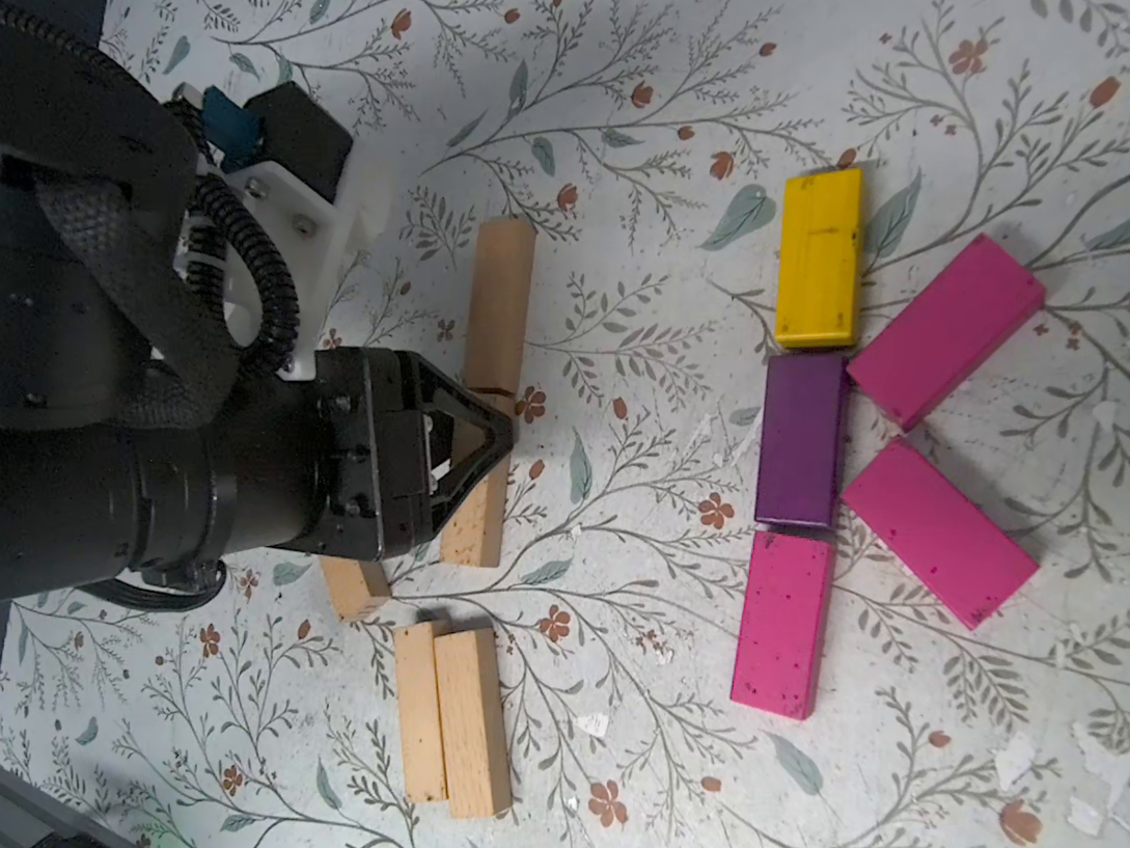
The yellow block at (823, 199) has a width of 2.8 cm.
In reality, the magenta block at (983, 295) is 3.1 cm wide.
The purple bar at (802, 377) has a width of 2.9 cm.
